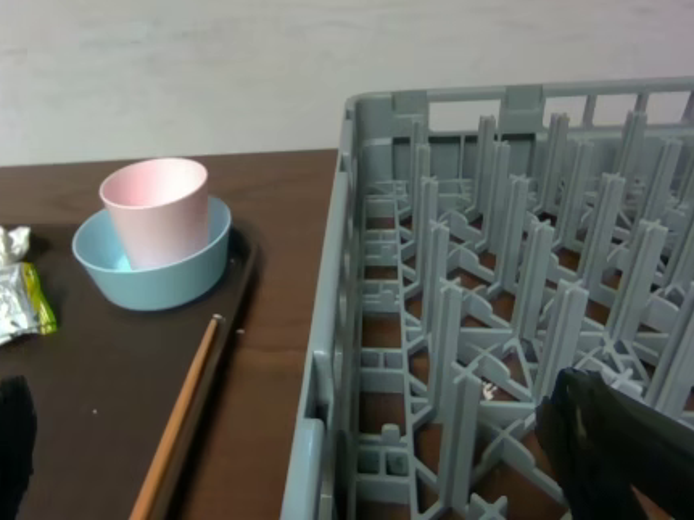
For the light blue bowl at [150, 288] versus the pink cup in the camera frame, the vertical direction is down.
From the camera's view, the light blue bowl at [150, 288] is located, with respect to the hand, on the left.
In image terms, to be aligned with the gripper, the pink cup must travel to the right.
